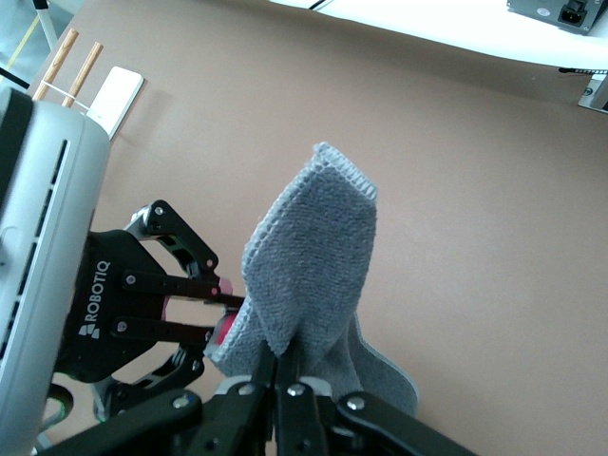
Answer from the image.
Operator: what is distance of the surface at <212, 292> to the camera
Robot: ~26.0 cm
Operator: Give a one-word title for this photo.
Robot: Robotics
Operator: How far from the camera would you say the cloth at <309, 256> is?
Robot: ~15.8 cm
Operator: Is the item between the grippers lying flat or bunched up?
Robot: It is folded and bunched up, with one end sticking up.
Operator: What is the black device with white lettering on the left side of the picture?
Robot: A Robotiq robot gripper
